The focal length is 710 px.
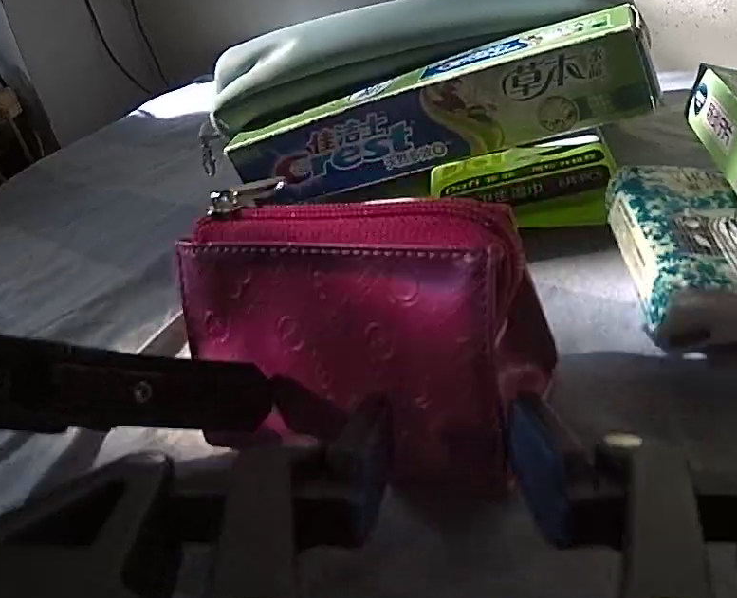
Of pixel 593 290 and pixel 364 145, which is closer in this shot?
pixel 593 290

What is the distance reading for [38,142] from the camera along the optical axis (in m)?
0.75

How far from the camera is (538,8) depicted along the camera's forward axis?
28.4cm

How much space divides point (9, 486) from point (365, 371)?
0.17 m

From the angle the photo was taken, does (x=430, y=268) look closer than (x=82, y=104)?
Yes

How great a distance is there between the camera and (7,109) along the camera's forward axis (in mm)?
676

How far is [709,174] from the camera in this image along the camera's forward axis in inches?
8.69

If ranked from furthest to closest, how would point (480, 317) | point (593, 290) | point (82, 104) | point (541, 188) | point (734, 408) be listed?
point (82, 104) > point (541, 188) > point (593, 290) > point (734, 408) > point (480, 317)

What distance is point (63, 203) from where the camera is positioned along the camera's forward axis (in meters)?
0.48

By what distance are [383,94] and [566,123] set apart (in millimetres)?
79

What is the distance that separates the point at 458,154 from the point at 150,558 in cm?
24.9

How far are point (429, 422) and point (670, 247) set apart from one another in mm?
94

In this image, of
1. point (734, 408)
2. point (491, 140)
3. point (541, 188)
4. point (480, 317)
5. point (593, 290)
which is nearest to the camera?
point (480, 317)

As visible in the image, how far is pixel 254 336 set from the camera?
0.525ft

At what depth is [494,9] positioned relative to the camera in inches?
11.37

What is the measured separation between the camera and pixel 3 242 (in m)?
0.46

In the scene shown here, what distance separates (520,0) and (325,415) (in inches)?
8.62

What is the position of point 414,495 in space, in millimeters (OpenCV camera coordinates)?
(11, 52, 182)

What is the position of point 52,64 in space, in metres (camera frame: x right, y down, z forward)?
(-0.371, -0.259, 0.725)

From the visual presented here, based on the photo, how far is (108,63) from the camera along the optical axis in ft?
2.52

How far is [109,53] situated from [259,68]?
1.771 ft

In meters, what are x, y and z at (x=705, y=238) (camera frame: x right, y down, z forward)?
(0.098, -0.017, 0.190)

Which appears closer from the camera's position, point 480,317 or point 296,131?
point 480,317
